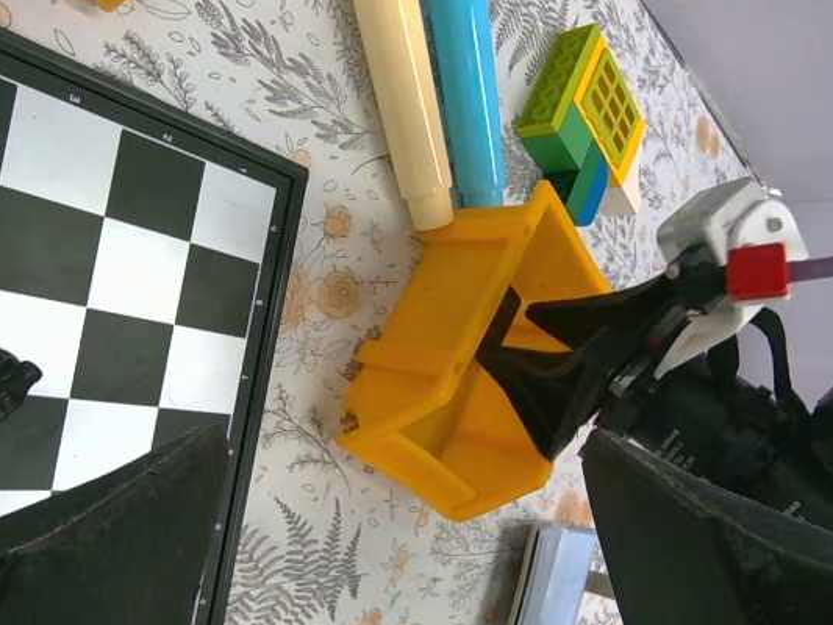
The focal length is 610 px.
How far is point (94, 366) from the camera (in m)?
0.238
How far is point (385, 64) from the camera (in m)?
0.322
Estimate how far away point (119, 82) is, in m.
0.251
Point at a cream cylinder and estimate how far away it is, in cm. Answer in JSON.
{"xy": [389, 19], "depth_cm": 31.0}
